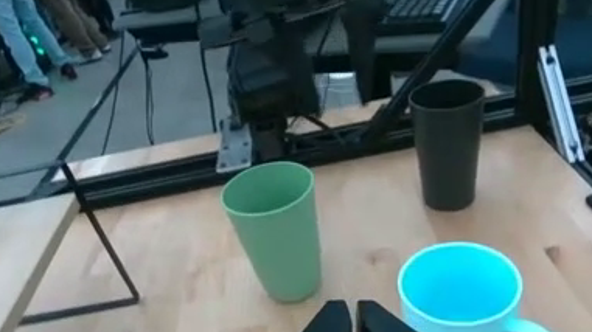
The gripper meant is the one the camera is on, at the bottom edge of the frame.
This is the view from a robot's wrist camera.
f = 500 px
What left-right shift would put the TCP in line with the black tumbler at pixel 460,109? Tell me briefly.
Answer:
Should be 14 centimeters to the right.
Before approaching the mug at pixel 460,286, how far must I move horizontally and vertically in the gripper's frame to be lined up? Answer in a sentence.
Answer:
The gripper should go 11 centimeters to the right and 12 centimeters down.
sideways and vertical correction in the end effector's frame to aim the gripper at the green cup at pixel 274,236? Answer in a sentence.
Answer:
Move the gripper 4 centimeters to the left and 9 centimeters down.
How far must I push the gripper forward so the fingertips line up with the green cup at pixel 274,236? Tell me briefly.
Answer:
32 centimeters in the pointing direction.
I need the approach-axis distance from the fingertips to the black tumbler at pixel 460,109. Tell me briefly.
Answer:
About 41 centimeters, forward only.
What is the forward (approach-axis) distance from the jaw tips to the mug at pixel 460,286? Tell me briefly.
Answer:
About 27 centimeters along the axis.
